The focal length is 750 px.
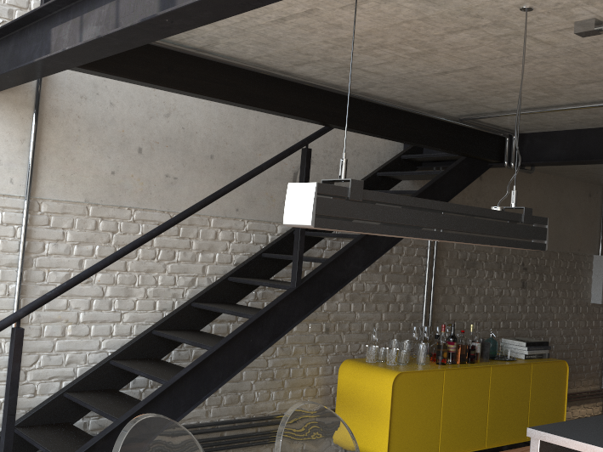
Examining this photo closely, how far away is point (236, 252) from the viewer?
5.07 metres

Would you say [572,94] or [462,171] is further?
[462,171]

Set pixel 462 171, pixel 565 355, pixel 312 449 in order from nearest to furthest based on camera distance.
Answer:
pixel 312 449, pixel 462 171, pixel 565 355

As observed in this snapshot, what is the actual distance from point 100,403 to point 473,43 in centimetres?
255

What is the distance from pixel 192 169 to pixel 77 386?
1.49 metres

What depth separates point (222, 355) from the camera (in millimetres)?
3931

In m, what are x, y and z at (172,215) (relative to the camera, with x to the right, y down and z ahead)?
(-0.81, -0.07, 4.76)

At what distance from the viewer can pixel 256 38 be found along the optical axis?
10.9ft

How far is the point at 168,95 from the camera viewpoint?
186 inches

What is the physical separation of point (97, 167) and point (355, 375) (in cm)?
230

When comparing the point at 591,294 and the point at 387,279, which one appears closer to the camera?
the point at 387,279

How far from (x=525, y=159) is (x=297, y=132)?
1.60 m

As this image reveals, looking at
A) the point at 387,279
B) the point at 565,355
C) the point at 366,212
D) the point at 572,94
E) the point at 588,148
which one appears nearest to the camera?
the point at 366,212

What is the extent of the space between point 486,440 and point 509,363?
635mm

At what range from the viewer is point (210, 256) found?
4941 millimetres

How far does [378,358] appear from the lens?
5.52 meters

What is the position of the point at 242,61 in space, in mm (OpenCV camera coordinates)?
(-294, -828, 3788)

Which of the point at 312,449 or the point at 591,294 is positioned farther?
the point at 591,294

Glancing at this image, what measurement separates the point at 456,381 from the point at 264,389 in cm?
143

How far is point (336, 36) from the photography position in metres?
3.19

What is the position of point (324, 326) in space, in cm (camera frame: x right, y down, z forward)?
(17, 74, 557)

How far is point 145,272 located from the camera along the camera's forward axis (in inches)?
184

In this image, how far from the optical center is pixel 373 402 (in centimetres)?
521
